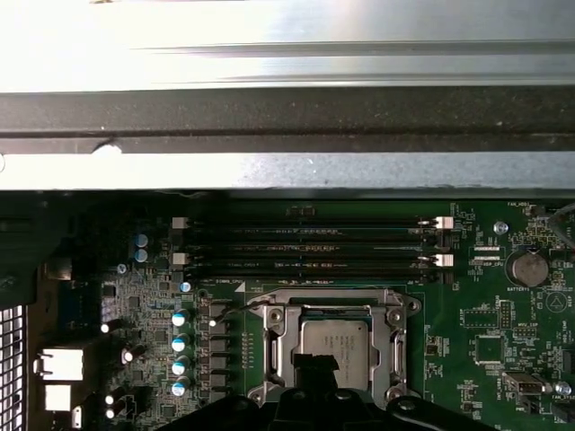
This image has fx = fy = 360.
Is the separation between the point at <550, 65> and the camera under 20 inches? Yes.
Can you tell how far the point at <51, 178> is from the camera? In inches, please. Its depth is about 2.7 inches.
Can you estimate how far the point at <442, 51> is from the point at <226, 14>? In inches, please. Roughly 5.8 inches.
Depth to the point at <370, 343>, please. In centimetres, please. Roughly 20.6 centimetres from the viewpoint.
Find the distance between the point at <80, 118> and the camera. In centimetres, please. It's 6.6 centimetres away.
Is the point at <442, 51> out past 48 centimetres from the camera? No.
